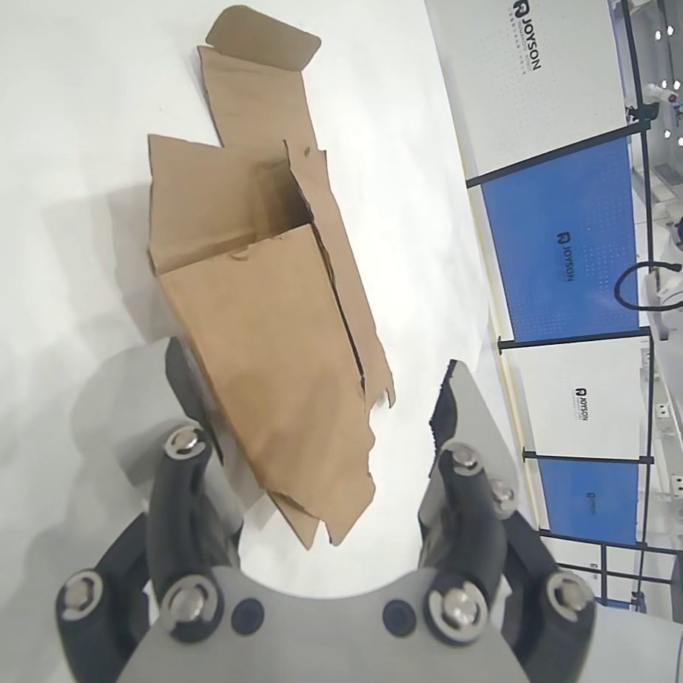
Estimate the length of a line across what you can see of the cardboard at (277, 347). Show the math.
True span ≈ 20.9 cm
Endpoints: (210, 32), (316, 527)
Span in pixels = √((316 − 210)² + (527 − 32)²) = 506 px
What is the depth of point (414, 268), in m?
0.33
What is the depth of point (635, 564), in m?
2.93
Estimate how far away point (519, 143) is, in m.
2.29
